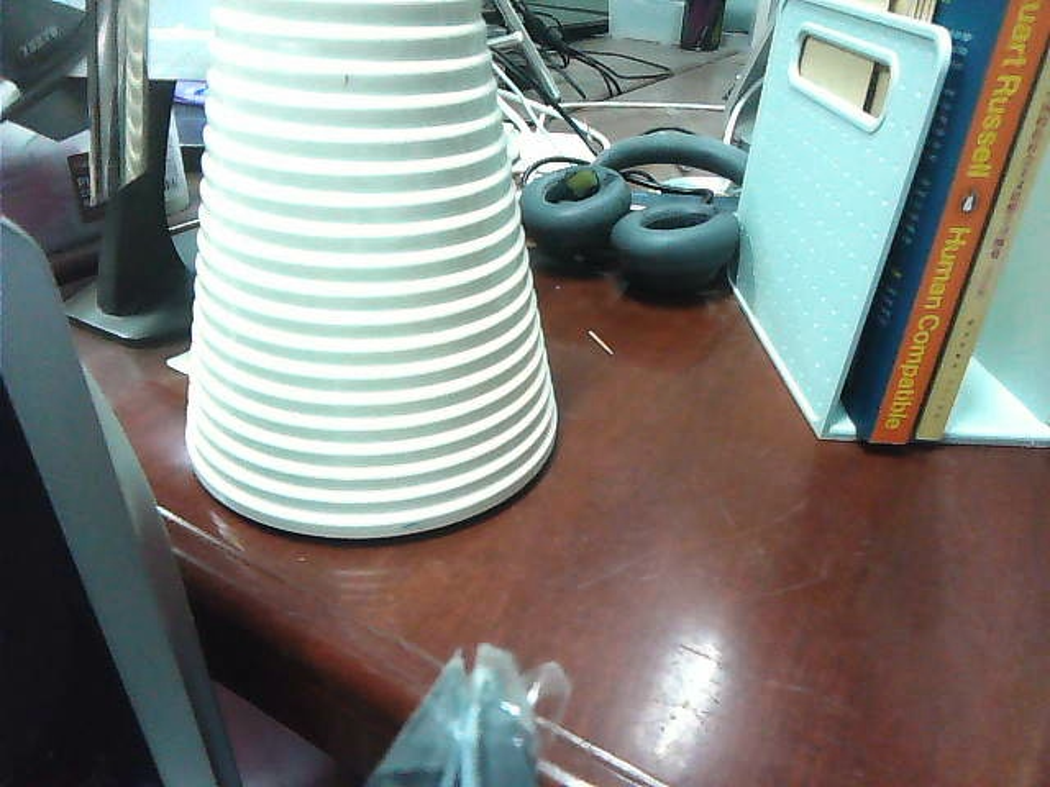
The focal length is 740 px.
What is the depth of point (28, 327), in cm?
15.4
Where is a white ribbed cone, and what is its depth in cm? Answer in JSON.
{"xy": [369, 264], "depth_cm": 26.4}
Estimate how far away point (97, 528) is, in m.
0.183
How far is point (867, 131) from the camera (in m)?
0.335
